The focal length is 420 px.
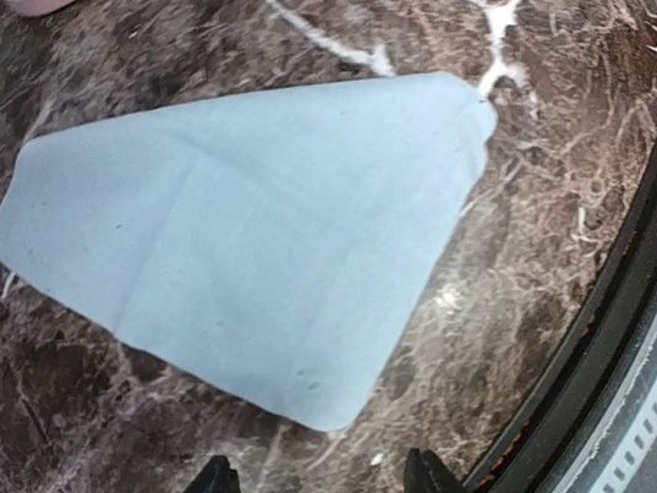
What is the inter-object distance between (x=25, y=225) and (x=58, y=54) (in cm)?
5.8

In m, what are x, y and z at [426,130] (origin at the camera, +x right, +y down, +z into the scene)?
(0.034, -0.041, 0.141)

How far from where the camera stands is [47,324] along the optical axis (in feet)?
0.360

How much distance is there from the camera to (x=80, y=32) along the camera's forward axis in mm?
111

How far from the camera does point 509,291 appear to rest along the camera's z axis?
152 mm

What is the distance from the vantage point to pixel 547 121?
0.158 metres

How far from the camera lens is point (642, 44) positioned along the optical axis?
0.603 feet

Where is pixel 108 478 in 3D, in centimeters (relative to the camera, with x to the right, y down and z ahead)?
(-7.4, 7.9, 11.4)

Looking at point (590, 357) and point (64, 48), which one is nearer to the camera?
point (64, 48)

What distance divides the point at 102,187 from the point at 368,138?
8.7cm

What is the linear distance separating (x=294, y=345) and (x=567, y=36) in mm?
187

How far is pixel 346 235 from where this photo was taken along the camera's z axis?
0.441 feet

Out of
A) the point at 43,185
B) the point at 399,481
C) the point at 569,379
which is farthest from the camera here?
the point at 569,379

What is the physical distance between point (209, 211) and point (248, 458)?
82 millimetres

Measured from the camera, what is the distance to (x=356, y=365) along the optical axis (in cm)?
13.6

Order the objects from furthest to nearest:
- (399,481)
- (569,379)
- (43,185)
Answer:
1. (569,379)
2. (399,481)
3. (43,185)

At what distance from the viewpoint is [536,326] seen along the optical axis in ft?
0.513

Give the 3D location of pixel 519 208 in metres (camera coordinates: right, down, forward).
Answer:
(0.075, -0.015, 0.153)

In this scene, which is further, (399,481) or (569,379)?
(569,379)

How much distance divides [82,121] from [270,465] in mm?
128

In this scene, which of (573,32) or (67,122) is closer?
(67,122)

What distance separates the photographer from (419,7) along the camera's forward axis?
14.2 cm

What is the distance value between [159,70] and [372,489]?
16.4 cm
